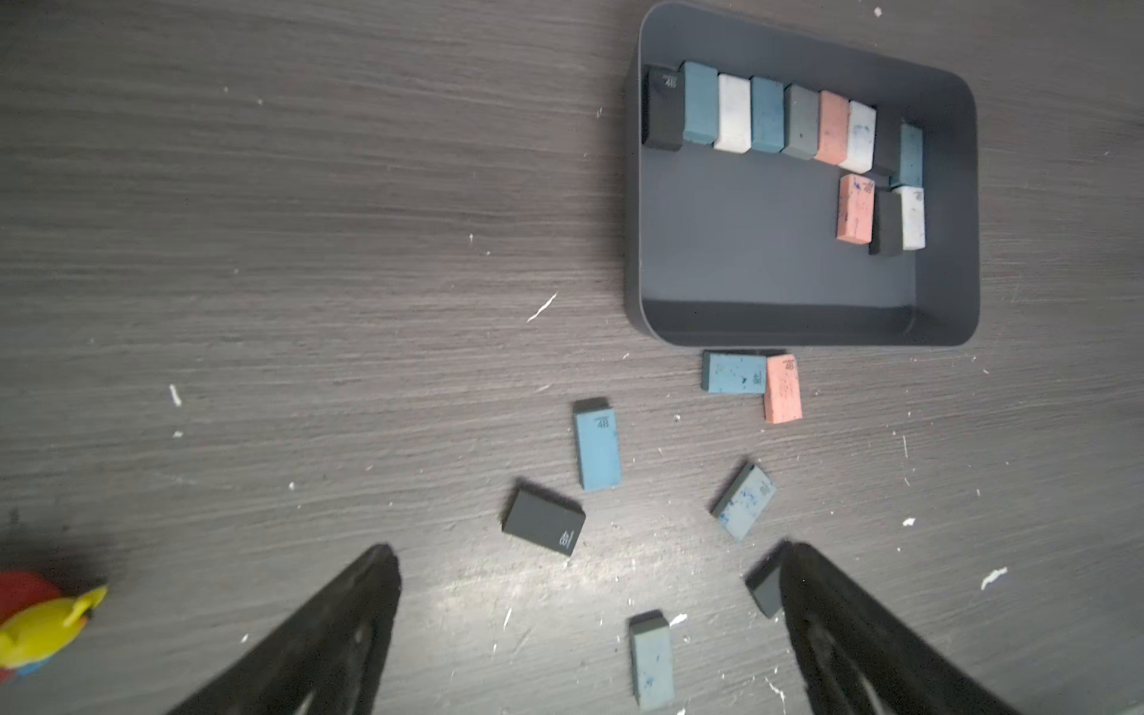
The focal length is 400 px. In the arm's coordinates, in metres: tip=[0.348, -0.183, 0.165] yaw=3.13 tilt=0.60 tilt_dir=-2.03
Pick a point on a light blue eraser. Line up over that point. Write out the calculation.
Light blue eraser: pixel (748, 495)
Going straight down, the gripper lands at: (511, 451)
Gap right in the picture ≈ 0.157 m
Gap up in the picture ≈ -0.035 m
Picture right, in the arm's axes = (cos(yaw), sin(yaw)) = (cos(3.13), sin(3.13)) = (-1.000, 0.012)
Picture up, in the arm's axes = (-sin(yaw), cos(yaw)) = (-0.012, -1.000)
Move = gap right × picture right + gap up × picture up = 0.157 × (-1.000, 0.012) + (-0.035) × (-0.012, -1.000) = (-0.157, 0.037) m
Goal = tip + move = (0.348, -0.183) + (-0.157, 0.037) = (0.191, -0.146) m
Distance to move = √((-0.157)² + 0.037²) = 0.161 m
Already lined up (within 0.02 m)? 0.161 ≥ 0.02, so no
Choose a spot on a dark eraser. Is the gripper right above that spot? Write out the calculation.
Dark eraser: pixel (546, 522)
Going straight down, the gripper lands at: (511, 451)
Gap right in the picture ≈ 0.018 m
Gap up in the picture ≈ -0.039 m
Picture right, in the arm's axes = (cos(yaw), sin(yaw)) = (cos(3.13), sin(3.13)) = (-1.000, 0.012)
Picture up, in the arm's axes = (-sin(yaw), cos(yaw)) = (-0.012, -1.000)
Move = gap right × picture right + gap up × picture up = 0.018 × (-1.000, 0.012) + (-0.039) × (-0.012, -1.000) = (-0.018, 0.039) m
Goal = tip + move = (0.348, -0.183) + (-0.018, 0.039) = (0.330, -0.144) m
Distance to move = √((-0.018)² + 0.039²) = 0.043 m
Lined up (within 0.02 m)? 0.043 ≥ 0.02, so no
